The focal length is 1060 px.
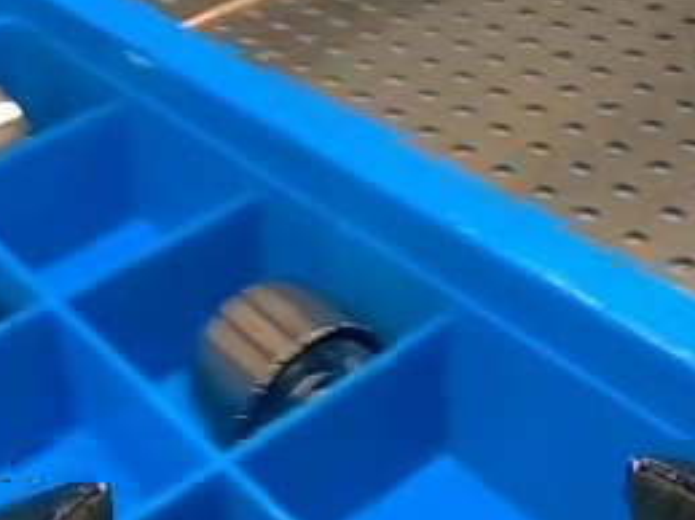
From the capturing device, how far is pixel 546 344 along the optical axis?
171mm

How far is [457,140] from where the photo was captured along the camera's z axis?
0.31 metres

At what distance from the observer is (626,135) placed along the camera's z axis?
1.038 feet

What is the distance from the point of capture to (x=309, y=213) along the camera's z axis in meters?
0.20

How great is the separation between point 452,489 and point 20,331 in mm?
87

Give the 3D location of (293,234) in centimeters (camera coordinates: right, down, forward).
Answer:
(-1.1, -0.5, 21.3)

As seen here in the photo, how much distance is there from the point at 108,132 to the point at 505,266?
0.382ft

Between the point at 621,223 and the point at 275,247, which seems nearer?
the point at 275,247

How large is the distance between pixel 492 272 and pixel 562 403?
2.4 centimetres

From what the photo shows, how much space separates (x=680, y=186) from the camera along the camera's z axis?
294 millimetres

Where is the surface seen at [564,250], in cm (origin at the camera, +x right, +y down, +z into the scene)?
(3.4, -0.1, 17.0)

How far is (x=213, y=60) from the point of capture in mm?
227

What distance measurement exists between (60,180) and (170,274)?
5.1cm

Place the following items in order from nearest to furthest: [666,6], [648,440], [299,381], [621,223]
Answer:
1. [648,440]
2. [299,381]
3. [621,223]
4. [666,6]

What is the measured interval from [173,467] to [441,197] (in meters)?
0.07

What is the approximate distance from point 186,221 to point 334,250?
0.05 metres

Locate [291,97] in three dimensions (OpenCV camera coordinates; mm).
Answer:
(-12, -32, 212)

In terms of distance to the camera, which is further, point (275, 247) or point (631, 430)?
point (275, 247)

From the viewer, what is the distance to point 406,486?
19.8 cm

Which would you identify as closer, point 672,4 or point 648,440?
point 648,440

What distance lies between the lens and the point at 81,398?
20.4cm

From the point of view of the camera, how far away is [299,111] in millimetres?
208

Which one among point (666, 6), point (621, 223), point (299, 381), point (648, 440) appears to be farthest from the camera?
point (666, 6)
